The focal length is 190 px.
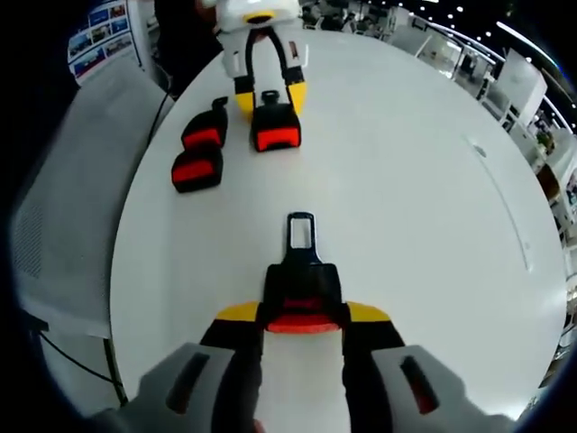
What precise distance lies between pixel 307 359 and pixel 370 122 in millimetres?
286

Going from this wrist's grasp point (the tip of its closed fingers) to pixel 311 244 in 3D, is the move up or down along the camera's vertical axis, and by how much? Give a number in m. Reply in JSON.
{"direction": "up", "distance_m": 0.044}

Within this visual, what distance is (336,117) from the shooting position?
0.764 ft

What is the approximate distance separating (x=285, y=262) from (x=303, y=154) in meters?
0.121

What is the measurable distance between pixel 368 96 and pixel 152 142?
380 millimetres

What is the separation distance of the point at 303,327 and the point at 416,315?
98 mm

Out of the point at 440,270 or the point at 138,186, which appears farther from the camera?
the point at 138,186

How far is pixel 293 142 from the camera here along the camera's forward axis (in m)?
0.189

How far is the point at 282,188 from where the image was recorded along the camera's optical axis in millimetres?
174

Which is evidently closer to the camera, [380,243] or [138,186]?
[380,243]

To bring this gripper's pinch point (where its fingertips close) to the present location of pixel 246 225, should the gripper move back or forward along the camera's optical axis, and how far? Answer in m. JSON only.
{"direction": "forward", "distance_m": 0.031}

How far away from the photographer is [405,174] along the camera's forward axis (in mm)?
185

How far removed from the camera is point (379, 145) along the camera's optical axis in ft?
0.678

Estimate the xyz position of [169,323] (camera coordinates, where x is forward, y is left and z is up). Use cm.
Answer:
(11.5, 10.4, -8.5)

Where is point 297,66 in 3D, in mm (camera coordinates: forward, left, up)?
(165, -3, 176)

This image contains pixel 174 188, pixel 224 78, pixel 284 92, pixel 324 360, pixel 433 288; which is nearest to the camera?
pixel 324 360

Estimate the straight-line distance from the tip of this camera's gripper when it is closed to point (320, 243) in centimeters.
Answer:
5.2

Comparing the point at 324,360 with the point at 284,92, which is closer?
the point at 324,360

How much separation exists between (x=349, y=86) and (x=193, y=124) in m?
0.295

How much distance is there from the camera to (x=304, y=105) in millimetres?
247

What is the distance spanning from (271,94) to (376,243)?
10.07 inches

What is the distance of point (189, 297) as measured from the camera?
0.127m

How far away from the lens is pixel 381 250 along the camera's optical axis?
146 mm

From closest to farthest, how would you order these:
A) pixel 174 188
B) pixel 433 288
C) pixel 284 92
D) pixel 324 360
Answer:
pixel 324 360 → pixel 433 288 → pixel 174 188 → pixel 284 92

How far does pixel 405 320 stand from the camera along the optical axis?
11.7cm

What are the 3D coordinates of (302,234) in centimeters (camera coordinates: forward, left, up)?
(15.0, -0.6, -1.1)

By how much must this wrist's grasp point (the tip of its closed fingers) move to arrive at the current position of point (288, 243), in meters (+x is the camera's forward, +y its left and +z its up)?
(0.016, 0.009, 0.045)
